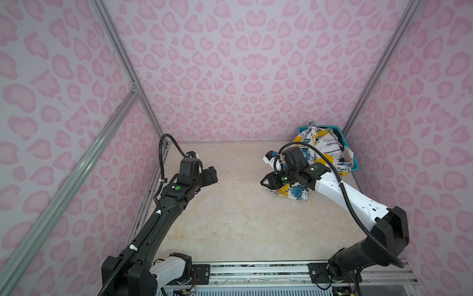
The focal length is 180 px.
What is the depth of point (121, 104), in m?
0.845
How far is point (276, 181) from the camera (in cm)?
70.4
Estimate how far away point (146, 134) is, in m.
1.056
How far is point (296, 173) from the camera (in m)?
0.609
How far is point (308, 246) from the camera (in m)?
0.828
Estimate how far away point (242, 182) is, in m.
1.034
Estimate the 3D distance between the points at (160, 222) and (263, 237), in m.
0.520
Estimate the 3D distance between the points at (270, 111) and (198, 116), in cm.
43.3
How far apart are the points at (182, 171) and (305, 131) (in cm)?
73.3
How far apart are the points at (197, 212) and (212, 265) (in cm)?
25.4
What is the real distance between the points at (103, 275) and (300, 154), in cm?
61.1
